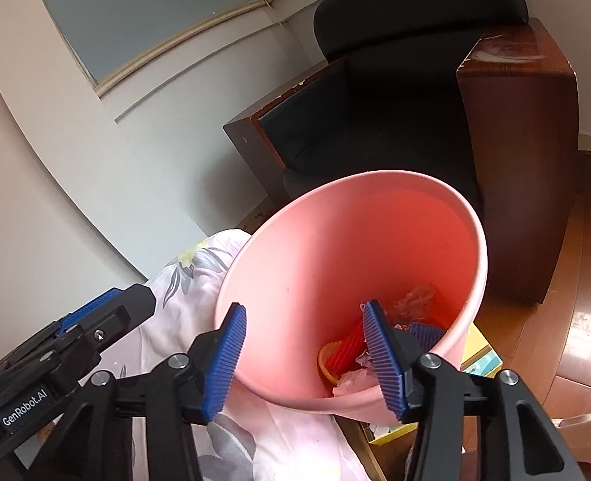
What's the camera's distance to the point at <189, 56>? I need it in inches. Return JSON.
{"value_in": 37.2}

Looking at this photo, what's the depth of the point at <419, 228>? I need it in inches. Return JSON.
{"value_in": 10.2}

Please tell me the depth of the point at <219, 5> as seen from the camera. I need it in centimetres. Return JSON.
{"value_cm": 94.4}

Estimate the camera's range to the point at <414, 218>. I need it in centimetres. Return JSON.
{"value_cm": 25.5}

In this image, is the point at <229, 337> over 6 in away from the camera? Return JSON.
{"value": false}

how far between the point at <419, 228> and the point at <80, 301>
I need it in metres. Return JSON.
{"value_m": 1.159}

